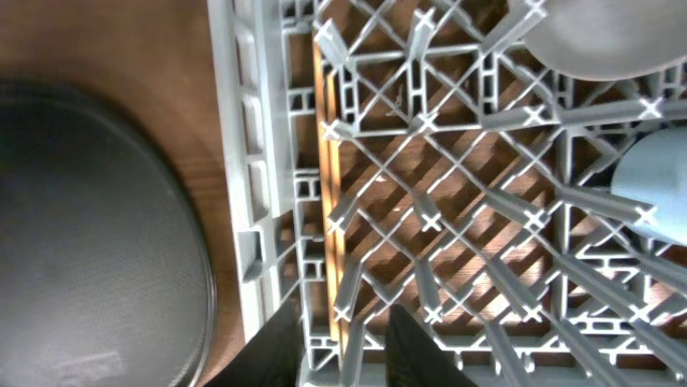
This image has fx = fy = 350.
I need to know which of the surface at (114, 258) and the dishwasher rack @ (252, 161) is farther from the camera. the surface at (114, 258)
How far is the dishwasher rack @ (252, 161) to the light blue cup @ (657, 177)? approx. 24.3 centimeters
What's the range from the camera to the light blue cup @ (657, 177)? approx. 20.5 centimeters
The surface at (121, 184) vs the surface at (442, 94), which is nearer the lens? the surface at (442, 94)
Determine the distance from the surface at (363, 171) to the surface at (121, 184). approx. 22.1 centimeters
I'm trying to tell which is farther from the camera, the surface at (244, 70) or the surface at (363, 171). the surface at (363, 171)
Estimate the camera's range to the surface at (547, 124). approx. 24.8 centimeters
